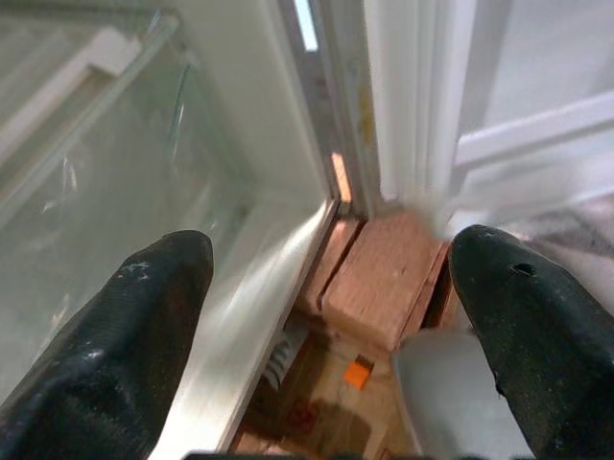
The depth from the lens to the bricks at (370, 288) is 18.0 inches.
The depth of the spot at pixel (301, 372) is 24.1 inches.
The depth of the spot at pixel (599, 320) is 2.4 inches.
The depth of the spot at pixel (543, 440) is 2.7 inches.
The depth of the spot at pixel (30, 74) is 9.5 inches.
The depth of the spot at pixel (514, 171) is 11.7 inches.
